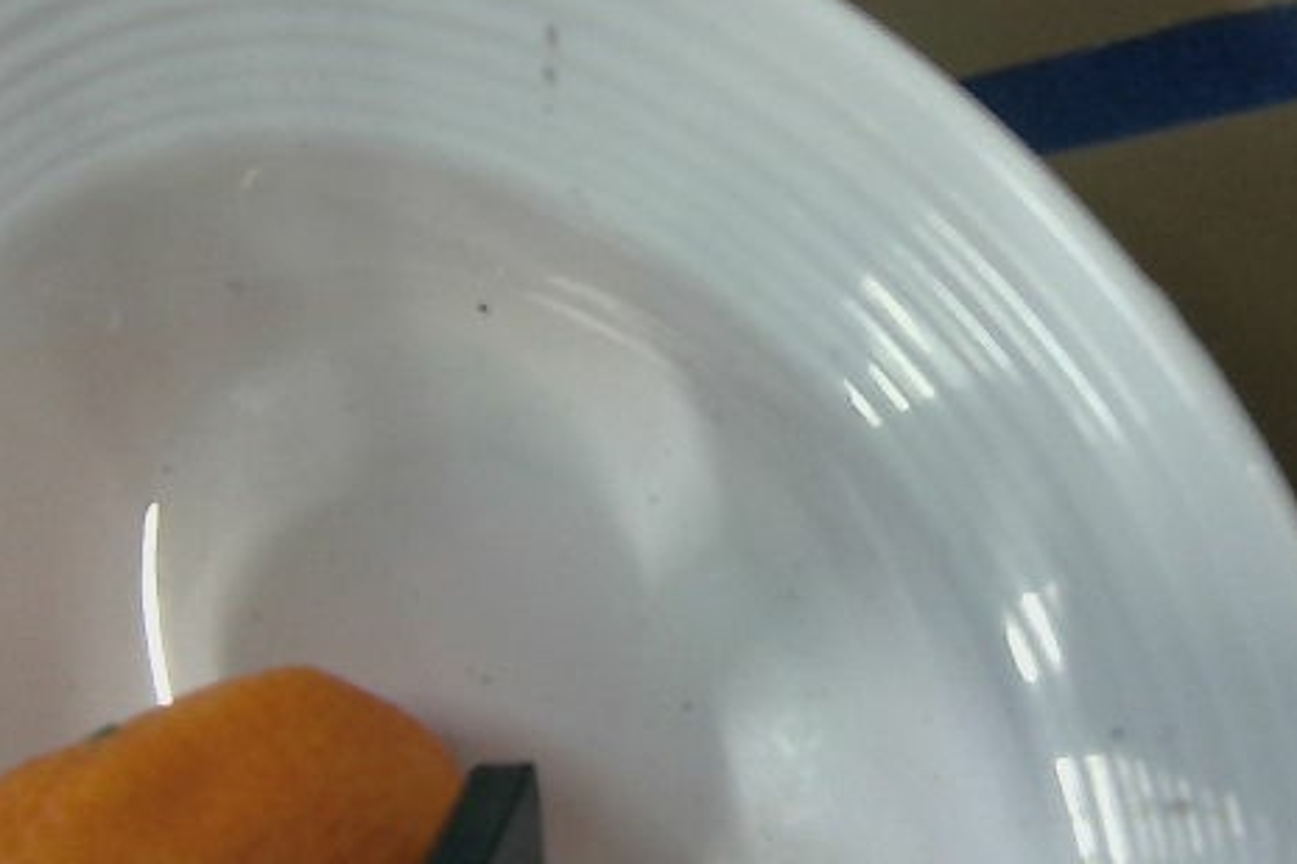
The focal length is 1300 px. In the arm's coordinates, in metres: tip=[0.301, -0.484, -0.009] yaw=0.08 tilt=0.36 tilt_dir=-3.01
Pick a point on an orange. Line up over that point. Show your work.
Orange: at (269, 809)
Going straight down, the gripper lands at: (900, 795)
Offset right in the image ≈ -0.055 m
Offset up in the image ≈ 0.011 m
Image right, in the arm's axes = (cos(yaw), sin(yaw)) = (cos(0.08), sin(0.08)) = (0.997, 0.080)
Image up, in the arm's axes = (-sin(yaw), cos(yaw)) = (-0.080, 0.997)
Move = offset right × image right + offset up × image up = -0.055 × (0.997, 0.080) + 0.011 × (-0.080, 0.997) = (-0.056, 0.007) m
Goal = tip + move = (0.301, -0.484) + (-0.056, 0.007) = (0.245, -0.477) m
Length of the move = √((-0.056)² + 0.007²) = 0.056 m
Lined up before the move (within 0.02 m)? 0.056 ≥ 0.02, so no
